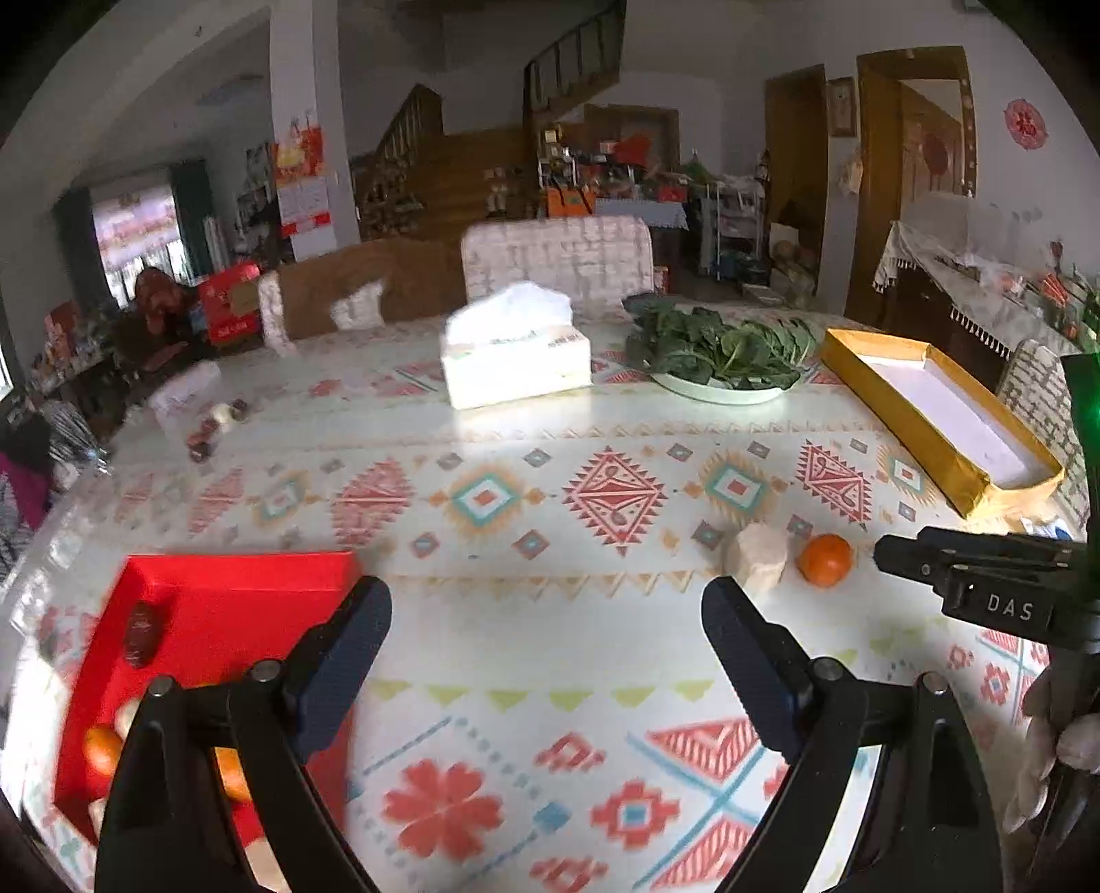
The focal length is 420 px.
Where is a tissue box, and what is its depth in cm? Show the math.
Pixel: (548, 360)
Endpoints: (445, 377), (589, 355)
Apparent size = √((589 − 445)² + (377 − 355)²) = 146 px
Actual size ≈ 13.6 cm
Distance = focal length × actual size / apparent size = 420 × 13.6 / 146 = 39.1 cm
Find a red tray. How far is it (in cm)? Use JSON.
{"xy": [238, 612], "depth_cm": 21.3}
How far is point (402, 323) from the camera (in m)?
0.642
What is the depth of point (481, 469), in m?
0.324
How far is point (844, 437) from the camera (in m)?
0.326
